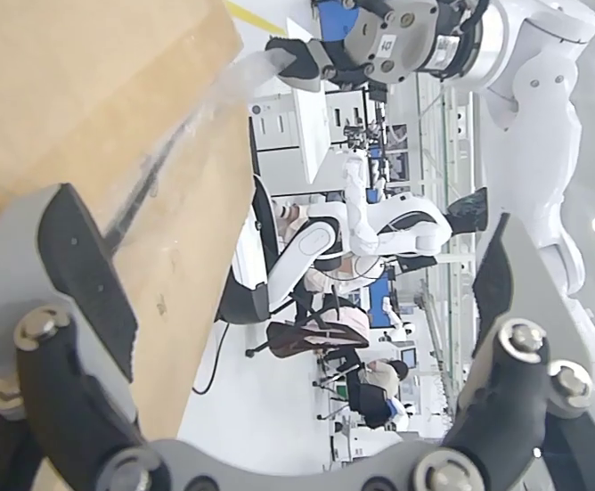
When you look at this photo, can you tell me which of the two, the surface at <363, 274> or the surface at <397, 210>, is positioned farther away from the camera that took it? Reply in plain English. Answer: The surface at <363, 274> sits farther back.
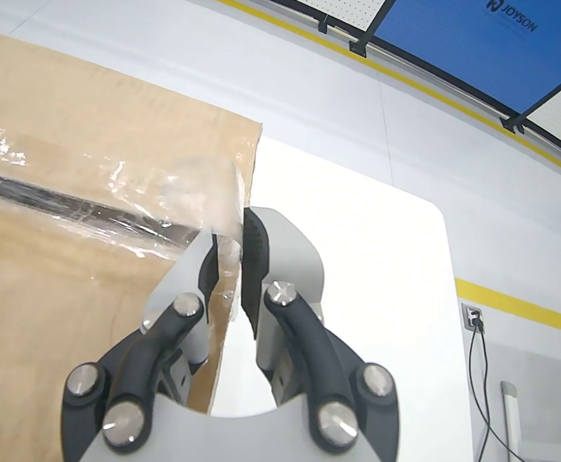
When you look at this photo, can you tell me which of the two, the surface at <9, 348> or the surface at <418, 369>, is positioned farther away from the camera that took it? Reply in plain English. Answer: The surface at <418, 369> sits farther back.
